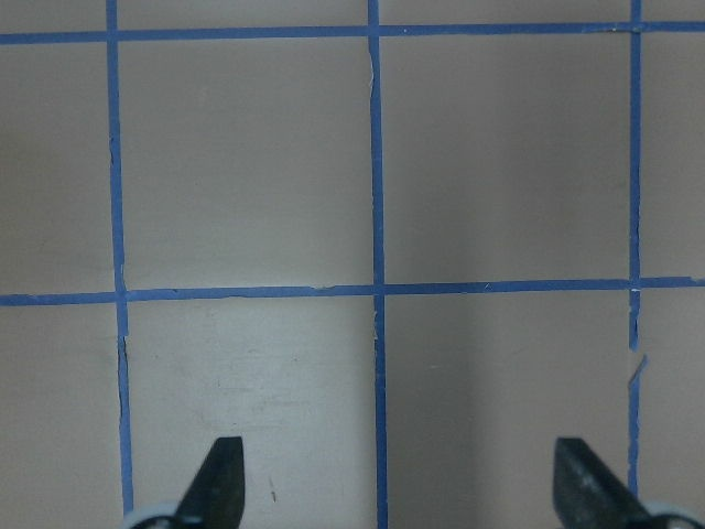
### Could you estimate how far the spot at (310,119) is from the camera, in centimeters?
47.0 cm

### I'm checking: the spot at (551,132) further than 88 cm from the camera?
nope

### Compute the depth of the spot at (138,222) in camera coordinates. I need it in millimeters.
472 mm

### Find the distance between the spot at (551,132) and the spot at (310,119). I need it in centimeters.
22.3 cm

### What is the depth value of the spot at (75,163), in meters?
0.469 m

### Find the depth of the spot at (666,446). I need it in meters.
0.487 m

